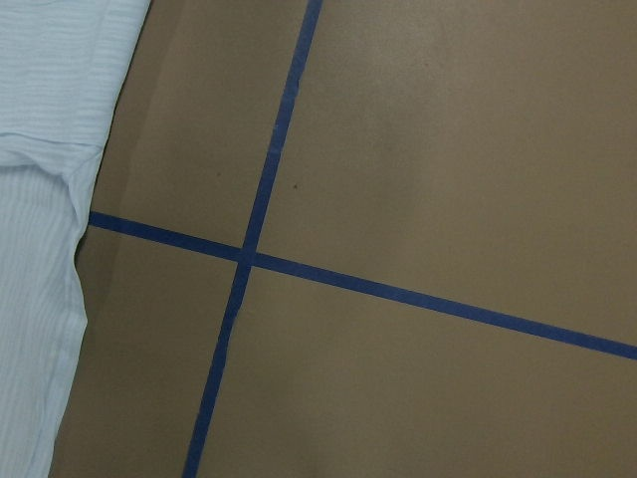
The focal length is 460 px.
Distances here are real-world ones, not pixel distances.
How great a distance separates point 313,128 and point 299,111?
16 millimetres

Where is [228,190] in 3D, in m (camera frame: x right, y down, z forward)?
(-0.064, -0.033, 0.324)

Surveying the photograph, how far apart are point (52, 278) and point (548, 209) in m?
0.36

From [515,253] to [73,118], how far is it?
322mm

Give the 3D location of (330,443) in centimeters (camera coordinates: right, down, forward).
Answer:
(0.8, 14.7, 32.9)

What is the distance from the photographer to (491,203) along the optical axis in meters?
0.34

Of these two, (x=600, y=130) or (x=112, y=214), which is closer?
(x=112, y=214)

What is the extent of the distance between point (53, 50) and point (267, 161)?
0.16 meters

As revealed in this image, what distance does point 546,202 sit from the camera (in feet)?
1.12

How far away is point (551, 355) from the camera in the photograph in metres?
0.34

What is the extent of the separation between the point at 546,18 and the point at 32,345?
43.5 cm

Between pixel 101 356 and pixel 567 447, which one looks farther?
pixel 567 447

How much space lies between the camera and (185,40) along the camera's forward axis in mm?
323

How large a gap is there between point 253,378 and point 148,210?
13.9cm

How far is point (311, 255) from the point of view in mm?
328

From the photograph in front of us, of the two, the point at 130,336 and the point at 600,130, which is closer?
the point at 130,336

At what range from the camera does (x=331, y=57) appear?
0.33m

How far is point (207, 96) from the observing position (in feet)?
1.06

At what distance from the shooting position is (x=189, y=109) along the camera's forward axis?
1.059ft

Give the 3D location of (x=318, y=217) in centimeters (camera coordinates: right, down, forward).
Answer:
(-0.1, -1.4, 32.9)

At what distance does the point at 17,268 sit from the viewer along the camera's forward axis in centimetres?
31.2
